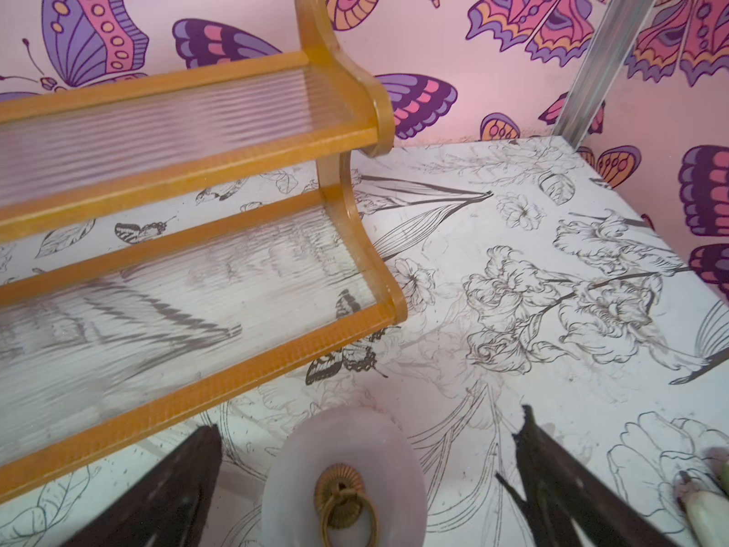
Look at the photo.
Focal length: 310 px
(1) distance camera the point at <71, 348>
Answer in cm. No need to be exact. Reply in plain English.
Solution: Maybe 27 centimetres.
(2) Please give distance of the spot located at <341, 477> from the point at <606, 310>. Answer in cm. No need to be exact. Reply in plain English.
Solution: Around 29 centimetres, point to point.
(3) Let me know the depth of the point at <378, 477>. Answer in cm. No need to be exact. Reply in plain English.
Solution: The camera is 14 centimetres from the point at <378, 477>.
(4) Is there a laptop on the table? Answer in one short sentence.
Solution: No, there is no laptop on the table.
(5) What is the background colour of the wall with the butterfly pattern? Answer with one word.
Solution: Pink
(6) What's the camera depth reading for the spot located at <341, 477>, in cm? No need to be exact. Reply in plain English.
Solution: Depth: 13 centimetres.
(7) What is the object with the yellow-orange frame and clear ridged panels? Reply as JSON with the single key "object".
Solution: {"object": "shelf"}
